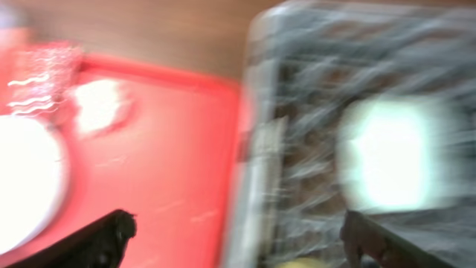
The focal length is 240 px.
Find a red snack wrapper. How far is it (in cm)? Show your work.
Position in the image: (47, 62)
Edges: (31, 115), (53, 42)
Apparent size = √((53 - 31)² + (115 - 42)²) = 76 px
Physical size ≈ 11.0 cm
Depth = focal length × physical size / apparent size = 240 × 11.0 / 76 = 34.7 cm
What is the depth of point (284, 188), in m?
0.299
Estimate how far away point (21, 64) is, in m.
0.336
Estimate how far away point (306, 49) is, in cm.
28.6
